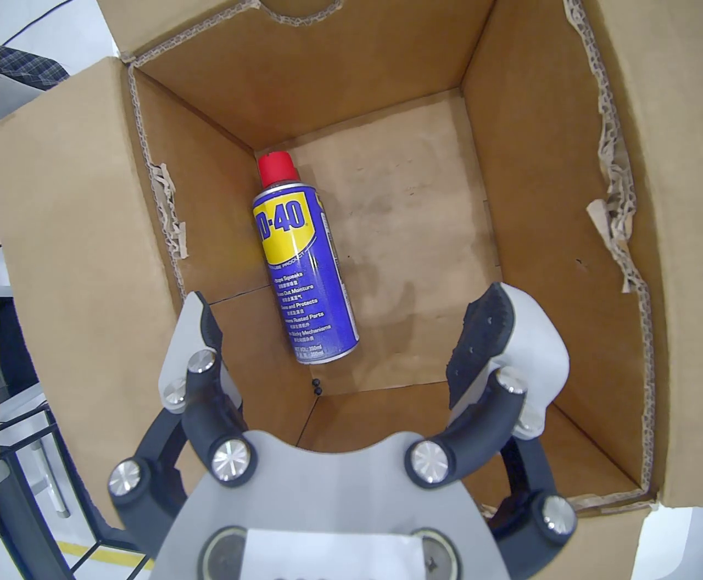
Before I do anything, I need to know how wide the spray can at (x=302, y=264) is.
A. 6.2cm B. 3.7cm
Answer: A. 6.2cm
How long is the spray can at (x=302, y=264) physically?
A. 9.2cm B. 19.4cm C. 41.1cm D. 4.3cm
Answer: B. 19.4cm
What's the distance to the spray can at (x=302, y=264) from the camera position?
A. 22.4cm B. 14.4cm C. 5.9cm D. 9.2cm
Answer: A. 22.4cm
